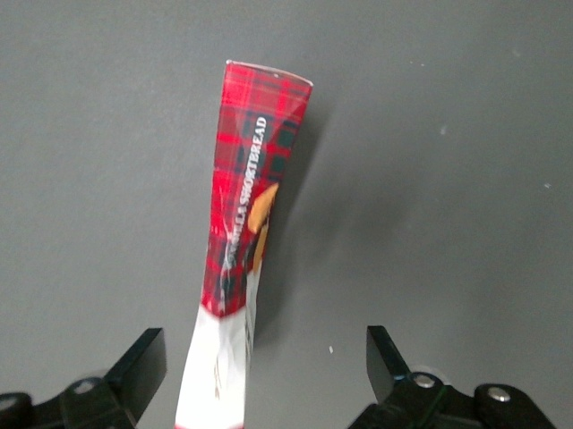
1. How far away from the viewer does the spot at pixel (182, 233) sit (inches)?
10.8
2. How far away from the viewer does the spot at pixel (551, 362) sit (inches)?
13.9
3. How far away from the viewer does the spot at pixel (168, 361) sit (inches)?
11.6
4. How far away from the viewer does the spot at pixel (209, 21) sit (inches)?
9.6
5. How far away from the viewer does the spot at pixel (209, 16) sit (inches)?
9.6
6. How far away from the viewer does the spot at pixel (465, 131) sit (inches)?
11.3
